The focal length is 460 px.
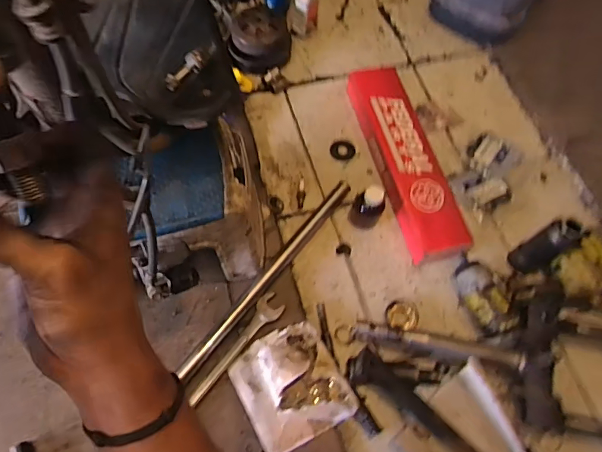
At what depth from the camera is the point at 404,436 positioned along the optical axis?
68.4cm

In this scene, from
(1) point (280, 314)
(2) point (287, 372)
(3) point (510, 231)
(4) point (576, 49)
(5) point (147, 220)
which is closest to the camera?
(5) point (147, 220)

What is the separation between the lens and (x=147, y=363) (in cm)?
24.8

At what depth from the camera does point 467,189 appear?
91.6cm

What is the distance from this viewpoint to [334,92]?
995 mm

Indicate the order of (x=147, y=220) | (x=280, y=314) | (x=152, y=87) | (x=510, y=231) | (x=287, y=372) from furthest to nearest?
1. (x=510, y=231)
2. (x=280, y=314)
3. (x=287, y=372)
4. (x=152, y=87)
5. (x=147, y=220)

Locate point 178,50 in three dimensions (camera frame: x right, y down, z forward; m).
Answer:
(-0.149, -0.212, 0.552)

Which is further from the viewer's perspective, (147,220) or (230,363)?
(230,363)

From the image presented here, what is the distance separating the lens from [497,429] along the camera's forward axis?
27.66 inches

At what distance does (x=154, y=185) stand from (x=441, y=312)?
20.33 inches

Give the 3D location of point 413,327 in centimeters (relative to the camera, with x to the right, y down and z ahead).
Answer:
(18.0, 16.5, 76.2)

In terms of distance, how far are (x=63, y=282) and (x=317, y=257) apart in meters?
0.63

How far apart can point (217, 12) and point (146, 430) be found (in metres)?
0.96

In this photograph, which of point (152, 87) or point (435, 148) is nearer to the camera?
point (152, 87)

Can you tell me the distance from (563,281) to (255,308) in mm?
520

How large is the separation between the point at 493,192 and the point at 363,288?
325 millimetres

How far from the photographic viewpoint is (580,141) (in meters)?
1.01

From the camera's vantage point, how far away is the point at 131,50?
54.4 cm

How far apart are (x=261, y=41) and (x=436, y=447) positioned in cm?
79.7

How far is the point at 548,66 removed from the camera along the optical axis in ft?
3.73

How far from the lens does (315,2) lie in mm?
990

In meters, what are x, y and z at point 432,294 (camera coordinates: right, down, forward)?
(0.223, 0.117, 0.810)

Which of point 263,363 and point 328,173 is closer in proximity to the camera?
point 263,363
